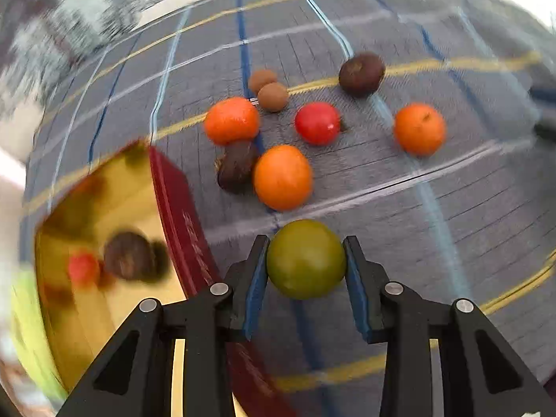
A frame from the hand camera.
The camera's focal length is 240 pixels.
**Question:** Suppose the gripper picks items starting from the bottom of the frame and working up. Which of the red fruit seen at <316, 119> or the round green fruit seen at <305, 255> does it pick second?
**Answer:** the red fruit

**Question:** With view-space z negative in front of the camera, would the red fruit seen at <316, 119> or the round green fruit seen at <305, 255> have a z of smaller magnitude? Answer the red fruit seen at <316, 119> or the round green fruit seen at <305, 255>.
**Answer:** the round green fruit

